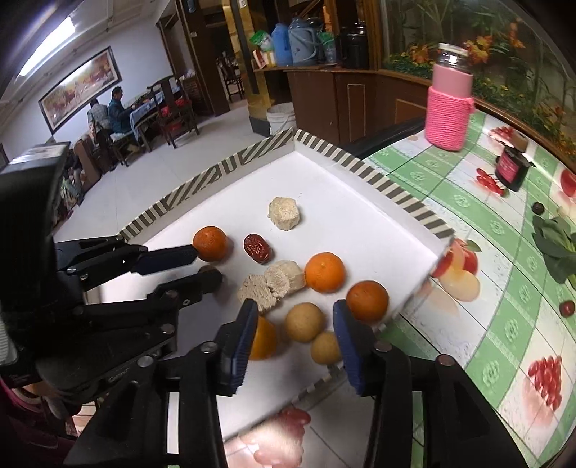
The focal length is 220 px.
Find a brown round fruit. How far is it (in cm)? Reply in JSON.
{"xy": [211, 241], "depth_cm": 17.9}
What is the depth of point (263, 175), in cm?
25.7
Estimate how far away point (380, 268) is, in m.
0.175
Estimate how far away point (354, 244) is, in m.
0.191
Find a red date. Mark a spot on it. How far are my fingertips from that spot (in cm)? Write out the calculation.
Where the fingertips would meet: pixel (295, 308), depth ~ 12.9 cm
Red date: pixel (256, 247), depth ~ 18.4 cm
Ahead = object depth - fingertip depth = 18.4 - 12.9 = 5.5 cm
Right of the fingertips ~ -3.2 cm
Down from the fingertips ~ -3.7 cm
Total distance = sqrt(ahead**2 + right**2 + down**2) = sqrt(5.5**2 + (-3.2)**2 + (-3.7)**2) = 7.4 cm
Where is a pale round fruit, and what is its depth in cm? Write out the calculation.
Pixel: (305, 320)
Edges: (290, 309), (316, 335)
Apparent size = sqrt((316 - 290)**2 + (335 - 309)**2) = 37 px
True size ~ 2.5 cm
Distance = focal length * true size / apparent size = 220 * 2.5 / 37 = 14.9 cm
